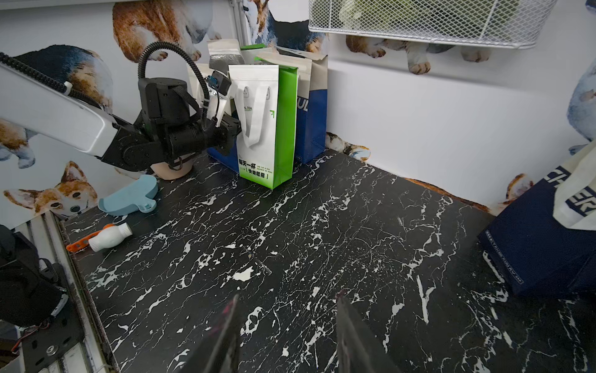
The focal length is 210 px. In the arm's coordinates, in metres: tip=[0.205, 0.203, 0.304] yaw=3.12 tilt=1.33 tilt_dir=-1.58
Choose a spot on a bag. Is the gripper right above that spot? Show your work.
Bag: pixel (265, 83)
Going straight down, the gripper lands: below the image
Error right in the image ~ -0.054 m
Error up in the image ~ 0.402 m
Image right, in the arm's axes = (cos(yaw), sin(yaw)) = (cos(3.12), sin(3.12)) = (-1.000, 0.022)
Image up, in the arm's axes = (-sin(yaw), cos(yaw)) = (-0.022, -1.000)
Move = error right * image right + error up * image up = -0.054 * (-1.000, 0.022) + 0.402 * (-0.022, -1.000) = (0.045, -0.403) m
Target = tip + move = (0.205, 0.203) + (0.045, -0.403) = (0.250, -0.200) m
Length of the move = sqrt(0.045**2 + (-0.403)**2) = 0.406 m
Lined up (within 0.02 m)? 0.406 >= 0.02, so no
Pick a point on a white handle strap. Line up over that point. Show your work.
White handle strap: pixel (251, 136)
Going straight down, the gripper lands: below the image
Error right in the image ~ -0.096 m
Error up in the image ~ 0.388 m
Image right, in the arm's axes = (cos(yaw), sin(yaw)) = (cos(3.12), sin(3.12)) = (-1.000, 0.022)
Image up, in the arm's axes = (-sin(yaw), cos(yaw)) = (-0.022, -1.000)
Move = error right * image right + error up * image up = -0.096 * (-1.000, 0.022) + 0.388 * (-0.022, -1.000) = (0.087, -0.390) m
Target = tip + move = (0.205, 0.203) + (0.087, -0.390) = (0.292, -0.187) m
Length of the move = sqrt(0.087**2 + (-0.390)**2) = 0.400 m
Lined up already (within 0.02 m)? 0.400 >= 0.02, so no
